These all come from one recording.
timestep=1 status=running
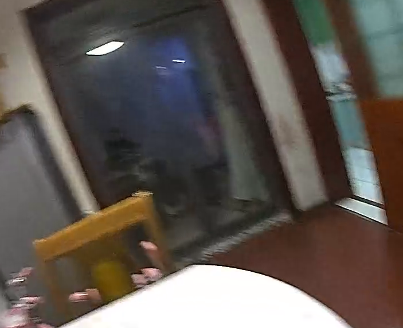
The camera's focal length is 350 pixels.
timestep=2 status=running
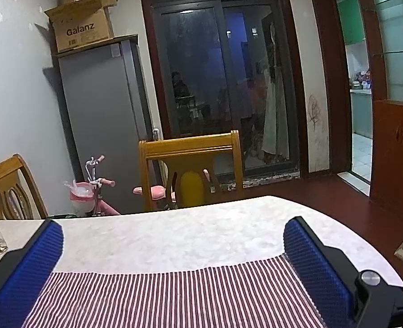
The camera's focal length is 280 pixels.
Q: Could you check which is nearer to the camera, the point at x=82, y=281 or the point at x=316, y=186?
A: The point at x=82, y=281
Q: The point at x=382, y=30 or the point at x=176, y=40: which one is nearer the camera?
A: The point at x=382, y=30
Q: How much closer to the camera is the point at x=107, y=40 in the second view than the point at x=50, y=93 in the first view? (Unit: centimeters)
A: 78cm
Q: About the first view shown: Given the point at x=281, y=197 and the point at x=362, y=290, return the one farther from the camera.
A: The point at x=281, y=197
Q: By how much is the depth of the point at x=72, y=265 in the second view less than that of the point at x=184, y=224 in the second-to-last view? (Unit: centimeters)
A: 232cm
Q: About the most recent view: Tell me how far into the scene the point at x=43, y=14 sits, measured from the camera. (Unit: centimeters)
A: 161cm
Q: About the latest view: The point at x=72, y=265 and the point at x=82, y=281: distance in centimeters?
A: 8cm
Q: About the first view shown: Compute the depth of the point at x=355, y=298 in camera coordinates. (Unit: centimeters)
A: 158cm
